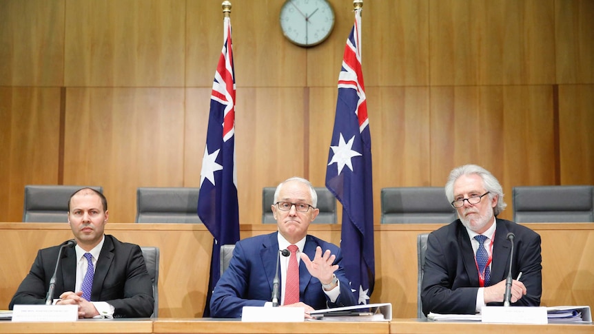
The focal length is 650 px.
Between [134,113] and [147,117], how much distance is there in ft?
0.47

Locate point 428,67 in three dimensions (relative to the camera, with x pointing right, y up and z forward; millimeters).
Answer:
(1372, 1039, 6746)

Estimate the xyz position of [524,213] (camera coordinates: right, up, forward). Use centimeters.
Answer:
(173, -35, 493)

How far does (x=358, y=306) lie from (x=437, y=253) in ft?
2.97

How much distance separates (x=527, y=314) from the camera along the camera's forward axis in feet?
7.01

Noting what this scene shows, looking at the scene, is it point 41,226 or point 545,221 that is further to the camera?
point 545,221

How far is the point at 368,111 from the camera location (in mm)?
6699

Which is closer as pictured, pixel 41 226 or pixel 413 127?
pixel 41 226

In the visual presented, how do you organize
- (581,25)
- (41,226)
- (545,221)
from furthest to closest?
(581,25)
(545,221)
(41,226)

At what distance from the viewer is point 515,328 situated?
2.03 m

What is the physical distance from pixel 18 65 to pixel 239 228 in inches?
152

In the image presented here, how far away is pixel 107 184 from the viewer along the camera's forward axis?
6730 millimetres

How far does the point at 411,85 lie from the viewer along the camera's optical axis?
22.1 feet

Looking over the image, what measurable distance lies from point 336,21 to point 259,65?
3.02ft

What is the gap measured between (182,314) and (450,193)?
1.79m

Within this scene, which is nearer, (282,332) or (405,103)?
(282,332)

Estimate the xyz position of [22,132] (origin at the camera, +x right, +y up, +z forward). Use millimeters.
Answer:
(-2874, 361, 6793)

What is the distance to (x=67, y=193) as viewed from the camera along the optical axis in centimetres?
508

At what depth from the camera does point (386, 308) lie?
7.59 feet

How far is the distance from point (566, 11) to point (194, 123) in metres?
4.02

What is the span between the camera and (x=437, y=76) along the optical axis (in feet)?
22.1

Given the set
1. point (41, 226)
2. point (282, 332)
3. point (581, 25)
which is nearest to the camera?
point (282, 332)

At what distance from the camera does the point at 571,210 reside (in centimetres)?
490
